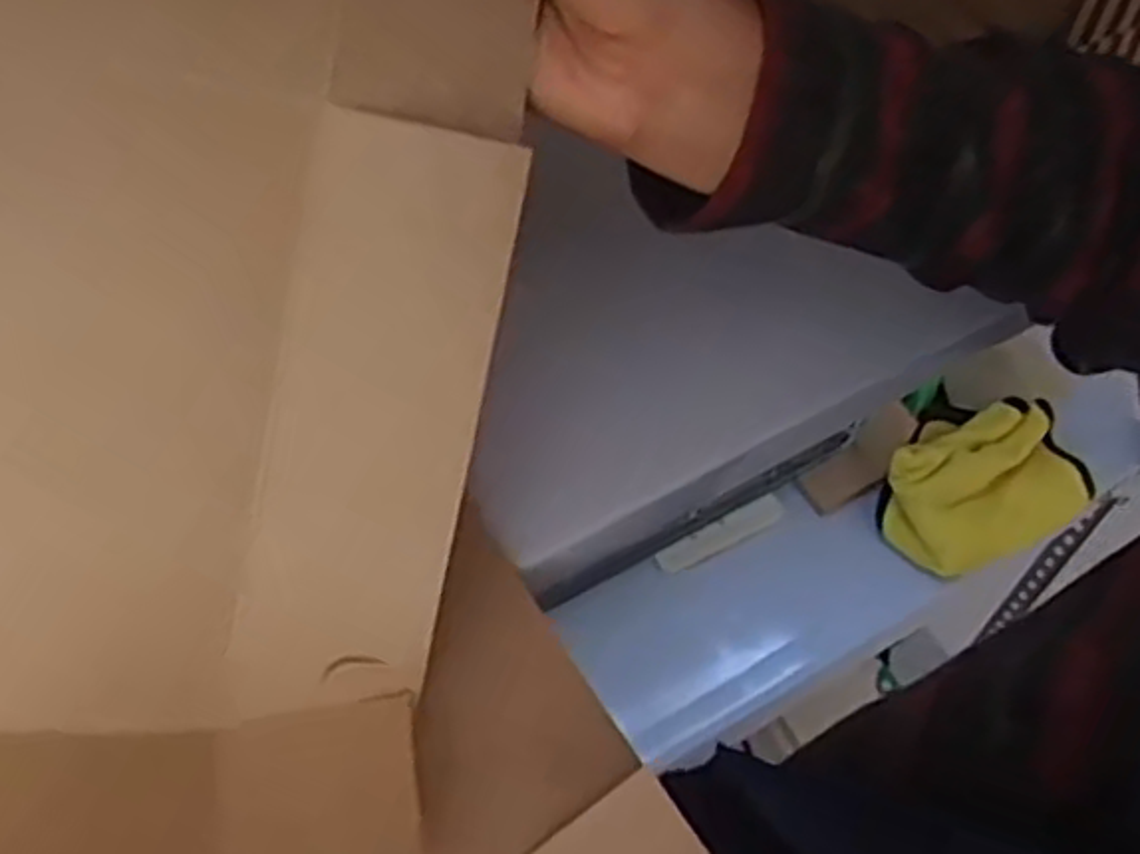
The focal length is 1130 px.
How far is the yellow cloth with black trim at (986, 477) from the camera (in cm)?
83.2
